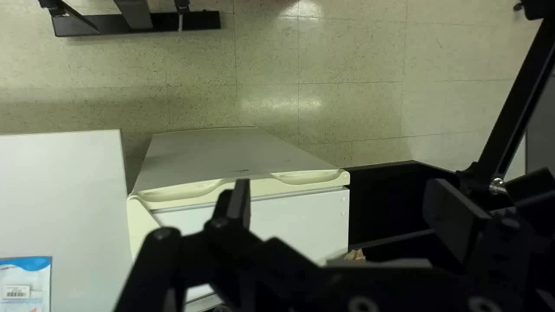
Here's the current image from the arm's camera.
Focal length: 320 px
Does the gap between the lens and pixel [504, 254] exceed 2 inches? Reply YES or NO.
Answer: YES
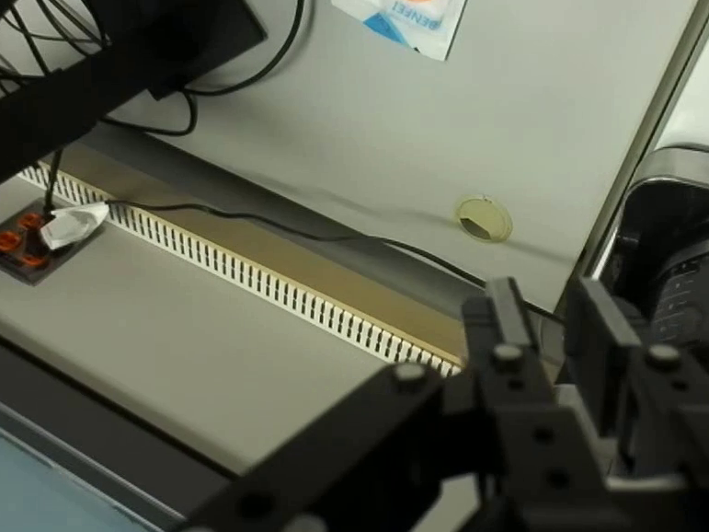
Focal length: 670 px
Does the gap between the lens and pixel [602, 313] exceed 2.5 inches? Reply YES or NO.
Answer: YES
